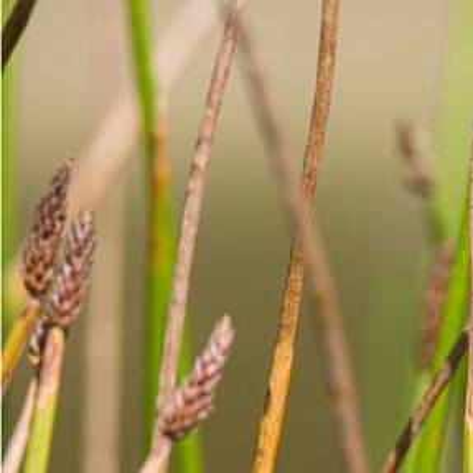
From this vantage point, how far off is the fuzzy seed pod at x=45, y=233? Roughly is fine.
Answer:
approximately 0.29 m
What size is the fuzzy seed pod at x=45, y=233 along its longest edge? Roughly is fine.
Answer:
approximately 0.02 m
